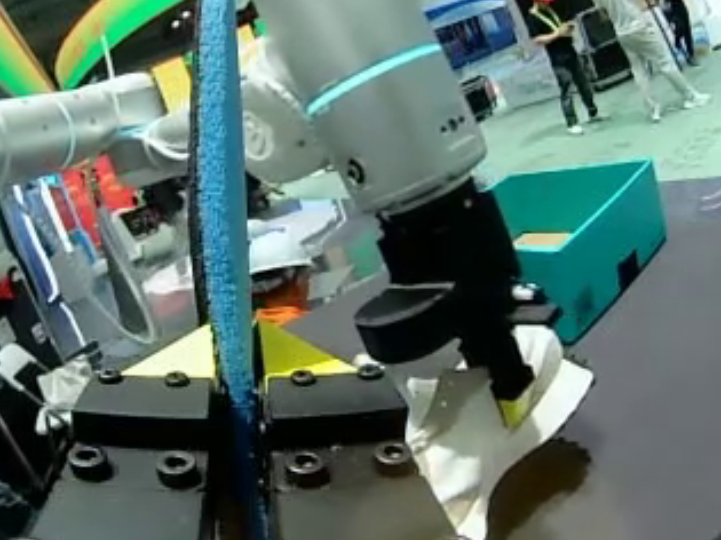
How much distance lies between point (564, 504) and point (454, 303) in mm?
273

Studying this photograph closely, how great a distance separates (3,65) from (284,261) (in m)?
7.18

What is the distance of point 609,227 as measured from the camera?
2.058 feet

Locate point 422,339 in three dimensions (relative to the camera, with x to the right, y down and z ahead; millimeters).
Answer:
(37, 41, 282)

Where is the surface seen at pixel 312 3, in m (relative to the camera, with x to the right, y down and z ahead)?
(-0.023, -0.151, 0.248)

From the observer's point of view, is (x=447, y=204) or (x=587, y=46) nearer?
(x=447, y=204)

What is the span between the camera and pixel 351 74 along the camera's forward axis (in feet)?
0.85

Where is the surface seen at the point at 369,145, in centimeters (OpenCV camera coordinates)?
(0.6, -7.1, 27.3)

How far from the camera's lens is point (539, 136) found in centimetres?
513.3

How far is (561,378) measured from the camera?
1.216 ft

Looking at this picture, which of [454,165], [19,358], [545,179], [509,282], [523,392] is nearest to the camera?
[454,165]

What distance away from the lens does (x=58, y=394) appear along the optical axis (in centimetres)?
176.8

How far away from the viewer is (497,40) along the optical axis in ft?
25.62

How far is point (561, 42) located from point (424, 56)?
5055 mm

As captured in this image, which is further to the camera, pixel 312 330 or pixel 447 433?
pixel 312 330

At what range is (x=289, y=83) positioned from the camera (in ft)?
0.96

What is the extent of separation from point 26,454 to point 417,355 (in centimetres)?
217.3

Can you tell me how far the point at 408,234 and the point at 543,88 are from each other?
7290 millimetres

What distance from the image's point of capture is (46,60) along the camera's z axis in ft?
20.93

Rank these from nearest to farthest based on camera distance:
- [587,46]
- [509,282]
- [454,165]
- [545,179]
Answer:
1. [454,165]
2. [509,282]
3. [545,179]
4. [587,46]

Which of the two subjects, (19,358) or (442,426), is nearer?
(442,426)

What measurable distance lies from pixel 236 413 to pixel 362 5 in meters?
0.23

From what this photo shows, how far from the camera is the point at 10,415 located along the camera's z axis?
5.496ft
